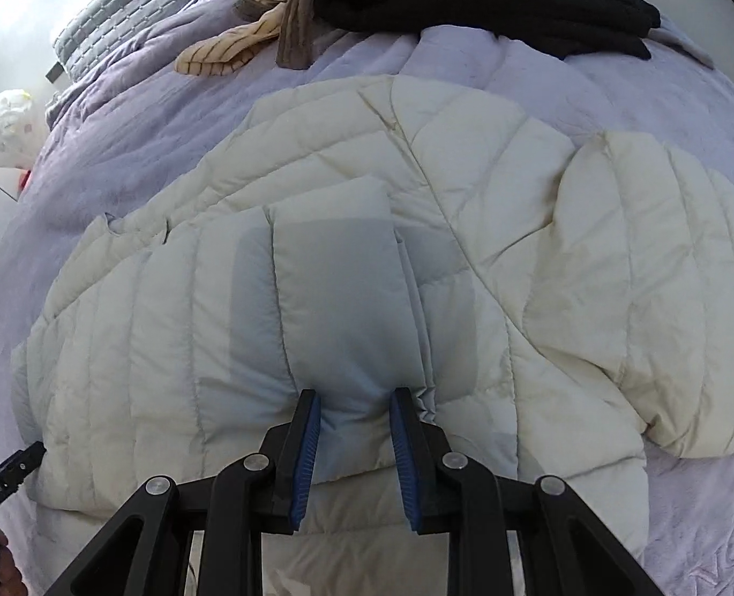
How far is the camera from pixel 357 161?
149 millimetres

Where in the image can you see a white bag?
[8,123]

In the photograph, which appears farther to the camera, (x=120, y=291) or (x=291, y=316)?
(x=120, y=291)

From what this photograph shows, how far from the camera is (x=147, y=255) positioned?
15.4 cm

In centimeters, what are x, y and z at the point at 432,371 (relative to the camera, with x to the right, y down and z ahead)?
(2.2, 2.5, 10.8)

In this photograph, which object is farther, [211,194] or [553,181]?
[211,194]

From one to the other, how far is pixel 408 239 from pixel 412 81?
113mm

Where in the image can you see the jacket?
[469,193]

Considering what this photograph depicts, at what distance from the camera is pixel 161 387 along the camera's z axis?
0.116 m

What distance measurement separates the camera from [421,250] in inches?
4.93

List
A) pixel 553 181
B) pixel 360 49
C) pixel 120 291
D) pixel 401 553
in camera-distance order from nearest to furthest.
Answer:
pixel 401 553 → pixel 553 181 → pixel 120 291 → pixel 360 49

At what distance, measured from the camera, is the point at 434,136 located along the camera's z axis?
144 mm

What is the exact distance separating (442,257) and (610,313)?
6.8cm

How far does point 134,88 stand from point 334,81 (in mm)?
786

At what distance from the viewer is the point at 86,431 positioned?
0.390ft

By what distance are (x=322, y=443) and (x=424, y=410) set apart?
3.7cm

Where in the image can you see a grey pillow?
[132,11]

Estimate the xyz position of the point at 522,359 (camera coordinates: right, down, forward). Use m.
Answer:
(0.053, 0.020, 0.102)

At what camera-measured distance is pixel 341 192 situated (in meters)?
0.127

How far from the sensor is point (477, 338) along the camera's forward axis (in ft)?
0.354
